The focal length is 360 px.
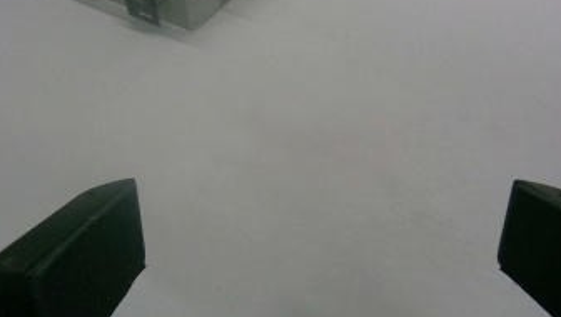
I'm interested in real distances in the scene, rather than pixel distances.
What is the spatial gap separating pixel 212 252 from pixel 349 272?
2.55 inches

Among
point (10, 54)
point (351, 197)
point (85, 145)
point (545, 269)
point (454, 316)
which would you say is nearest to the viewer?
point (545, 269)

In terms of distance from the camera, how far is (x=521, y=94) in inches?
9.09

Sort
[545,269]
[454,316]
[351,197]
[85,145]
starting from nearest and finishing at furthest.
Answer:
[545,269] < [454,316] < [351,197] < [85,145]

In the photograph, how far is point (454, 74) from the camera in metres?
0.242

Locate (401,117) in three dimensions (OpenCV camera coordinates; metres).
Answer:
(0.073, -0.025, 0.220)

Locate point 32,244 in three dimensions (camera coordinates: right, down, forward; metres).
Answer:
(-0.042, 0.015, 0.061)

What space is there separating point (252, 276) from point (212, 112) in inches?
4.15

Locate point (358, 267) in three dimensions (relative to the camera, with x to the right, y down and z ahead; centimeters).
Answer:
(3.6, 5.1, 16.6)

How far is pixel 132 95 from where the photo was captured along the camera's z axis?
0.234 metres

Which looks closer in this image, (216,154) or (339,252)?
(339,252)

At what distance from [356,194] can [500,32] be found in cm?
18.4

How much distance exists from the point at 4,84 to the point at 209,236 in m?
0.182

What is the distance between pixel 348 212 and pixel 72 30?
0.243m

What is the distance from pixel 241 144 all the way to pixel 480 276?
138 millimetres

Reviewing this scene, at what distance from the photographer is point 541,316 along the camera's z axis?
0.152 meters

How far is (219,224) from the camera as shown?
0.588 feet

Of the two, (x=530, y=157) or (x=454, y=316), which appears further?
(x=530, y=157)

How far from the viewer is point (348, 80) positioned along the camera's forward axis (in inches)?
9.42

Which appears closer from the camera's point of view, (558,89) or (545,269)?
(545,269)

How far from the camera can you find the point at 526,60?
250 mm

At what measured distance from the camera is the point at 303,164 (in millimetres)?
201

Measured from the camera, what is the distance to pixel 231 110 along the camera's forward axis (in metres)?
0.225
